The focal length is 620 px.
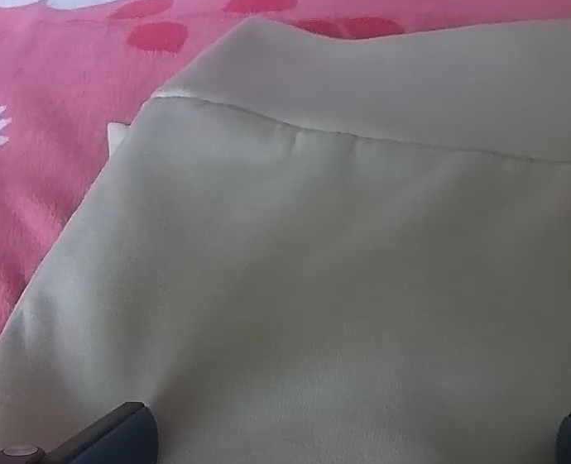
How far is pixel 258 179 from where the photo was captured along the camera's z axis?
18.6 cm

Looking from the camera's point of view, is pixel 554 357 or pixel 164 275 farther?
pixel 164 275

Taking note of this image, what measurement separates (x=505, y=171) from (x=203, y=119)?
98 millimetres

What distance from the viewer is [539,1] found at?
348 millimetres

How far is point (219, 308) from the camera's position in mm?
161

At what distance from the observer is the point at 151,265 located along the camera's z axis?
0.169 meters

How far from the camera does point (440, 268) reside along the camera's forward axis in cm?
15.8

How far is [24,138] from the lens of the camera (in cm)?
28.8

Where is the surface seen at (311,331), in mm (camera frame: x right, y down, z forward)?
(6, 25, 153)

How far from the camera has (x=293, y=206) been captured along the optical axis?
17.9 centimetres

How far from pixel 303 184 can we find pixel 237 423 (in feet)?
0.244

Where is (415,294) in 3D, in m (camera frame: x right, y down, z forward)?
(0.033, 0.016, 0.154)

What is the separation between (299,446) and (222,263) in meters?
0.056

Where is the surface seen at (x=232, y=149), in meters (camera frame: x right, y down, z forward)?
(-0.017, -0.026, 0.194)

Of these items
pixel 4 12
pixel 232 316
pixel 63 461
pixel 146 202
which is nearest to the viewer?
pixel 63 461

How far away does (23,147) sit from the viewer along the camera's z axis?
0.282 metres

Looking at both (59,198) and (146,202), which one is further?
(59,198)

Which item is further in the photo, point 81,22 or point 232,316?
point 81,22

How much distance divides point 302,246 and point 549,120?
94 mm

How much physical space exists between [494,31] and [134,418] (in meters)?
0.195

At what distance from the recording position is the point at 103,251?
173 millimetres

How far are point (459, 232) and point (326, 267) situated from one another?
0.038 meters

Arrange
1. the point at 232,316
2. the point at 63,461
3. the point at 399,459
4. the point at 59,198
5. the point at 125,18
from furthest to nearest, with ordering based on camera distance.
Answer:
the point at 125,18, the point at 59,198, the point at 232,316, the point at 399,459, the point at 63,461
